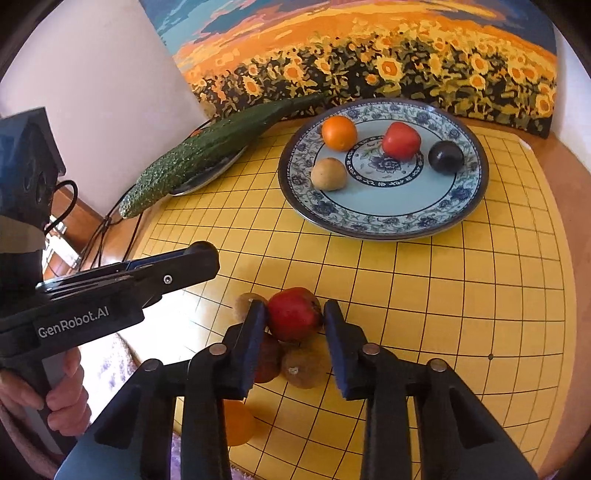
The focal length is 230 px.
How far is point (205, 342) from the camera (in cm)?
15.3
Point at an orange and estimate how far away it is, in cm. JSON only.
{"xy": [238, 425], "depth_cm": 9.4}
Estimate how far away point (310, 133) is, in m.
0.21
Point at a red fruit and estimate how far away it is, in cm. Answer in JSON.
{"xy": [294, 314], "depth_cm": 11.0}
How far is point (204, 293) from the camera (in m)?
0.18
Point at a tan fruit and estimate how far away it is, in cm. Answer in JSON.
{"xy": [328, 174], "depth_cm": 15.6}
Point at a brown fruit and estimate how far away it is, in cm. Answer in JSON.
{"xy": [304, 369], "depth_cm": 10.2}
